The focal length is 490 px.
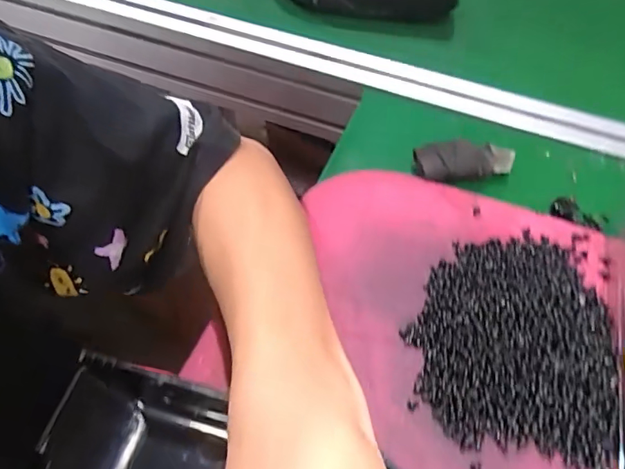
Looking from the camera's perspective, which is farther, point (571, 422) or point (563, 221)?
point (563, 221)

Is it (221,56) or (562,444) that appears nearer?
(562,444)

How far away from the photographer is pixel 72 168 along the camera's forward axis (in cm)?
25.4

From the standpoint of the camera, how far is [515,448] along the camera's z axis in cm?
25.0

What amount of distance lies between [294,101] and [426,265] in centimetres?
24.5

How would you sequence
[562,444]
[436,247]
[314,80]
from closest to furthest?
[562,444] < [436,247] < [314,80]

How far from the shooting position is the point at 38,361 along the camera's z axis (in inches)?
13.19

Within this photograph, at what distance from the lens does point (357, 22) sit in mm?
468

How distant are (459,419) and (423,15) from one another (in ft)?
1.210

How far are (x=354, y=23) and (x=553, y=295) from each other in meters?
0.321

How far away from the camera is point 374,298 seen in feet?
0.969

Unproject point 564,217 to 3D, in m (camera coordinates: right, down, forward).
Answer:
(0.173, -0.012, 0.332)

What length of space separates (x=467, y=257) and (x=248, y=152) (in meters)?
0.163

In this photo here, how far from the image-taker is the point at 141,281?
0.328 metres

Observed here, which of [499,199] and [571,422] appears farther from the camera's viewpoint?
[499,199]

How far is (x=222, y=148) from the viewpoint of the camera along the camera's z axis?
307mm

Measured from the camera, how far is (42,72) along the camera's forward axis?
0.237 m

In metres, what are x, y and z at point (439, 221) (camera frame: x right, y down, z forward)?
(0.086, -0.009, 0.326)

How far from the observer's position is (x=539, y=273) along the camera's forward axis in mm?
291

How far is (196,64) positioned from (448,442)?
1.337 ft

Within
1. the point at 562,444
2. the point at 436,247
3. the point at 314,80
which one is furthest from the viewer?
the point at 314,80

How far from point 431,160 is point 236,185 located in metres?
0.143

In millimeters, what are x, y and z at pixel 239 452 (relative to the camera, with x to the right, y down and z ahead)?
(-26, 77, 177)
